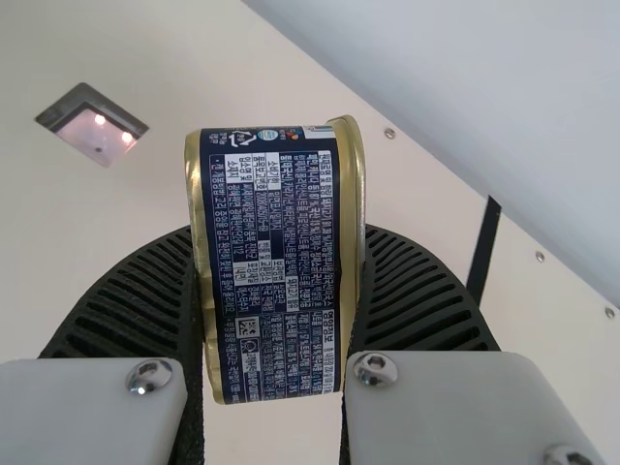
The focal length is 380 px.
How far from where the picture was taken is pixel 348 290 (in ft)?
0.35

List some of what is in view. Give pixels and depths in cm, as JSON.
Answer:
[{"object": "navy-and-gold metal can", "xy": [273, 320], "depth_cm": 10.5}]

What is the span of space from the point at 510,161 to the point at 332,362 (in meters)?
0.47

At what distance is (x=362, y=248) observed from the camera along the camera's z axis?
0.10m

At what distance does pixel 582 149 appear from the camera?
17.19 inches

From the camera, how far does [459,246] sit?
1.428 ft

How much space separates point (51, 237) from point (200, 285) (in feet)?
0.72

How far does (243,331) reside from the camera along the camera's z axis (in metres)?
0.10

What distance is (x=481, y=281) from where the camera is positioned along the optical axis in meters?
0.43

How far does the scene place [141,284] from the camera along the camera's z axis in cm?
9.3

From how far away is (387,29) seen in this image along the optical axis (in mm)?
422

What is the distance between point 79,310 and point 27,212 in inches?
9.04

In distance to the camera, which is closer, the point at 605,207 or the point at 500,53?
the point at 500,53

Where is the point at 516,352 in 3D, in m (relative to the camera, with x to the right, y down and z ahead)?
(0.229, 0.133, 0.420)

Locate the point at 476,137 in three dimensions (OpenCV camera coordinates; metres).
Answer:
(0.208, -0.120, 0.476)

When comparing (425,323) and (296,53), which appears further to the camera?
(296,53)

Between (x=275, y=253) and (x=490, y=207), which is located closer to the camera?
(x=275, y=253)

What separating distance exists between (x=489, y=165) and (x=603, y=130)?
123 mm
